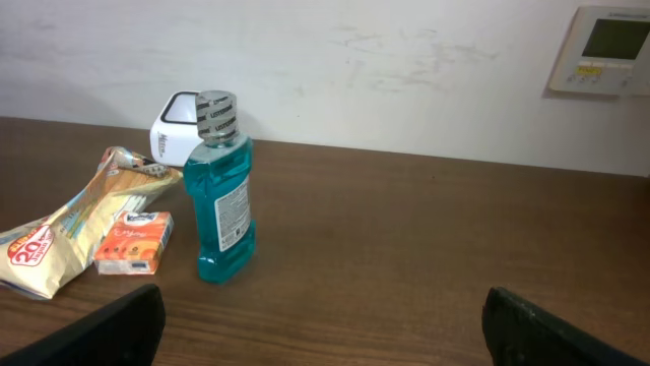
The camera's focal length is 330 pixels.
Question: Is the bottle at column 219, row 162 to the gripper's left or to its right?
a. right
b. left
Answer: b.

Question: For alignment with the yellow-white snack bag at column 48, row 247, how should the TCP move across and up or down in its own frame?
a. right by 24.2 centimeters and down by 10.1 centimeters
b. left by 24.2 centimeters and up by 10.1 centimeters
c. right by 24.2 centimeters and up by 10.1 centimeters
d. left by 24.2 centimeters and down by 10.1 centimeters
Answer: d.

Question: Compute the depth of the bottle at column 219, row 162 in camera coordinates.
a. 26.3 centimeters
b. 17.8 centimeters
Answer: a.

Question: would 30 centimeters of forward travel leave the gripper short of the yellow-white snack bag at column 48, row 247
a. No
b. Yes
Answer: a.

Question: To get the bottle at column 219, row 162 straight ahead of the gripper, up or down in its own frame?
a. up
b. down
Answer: b.

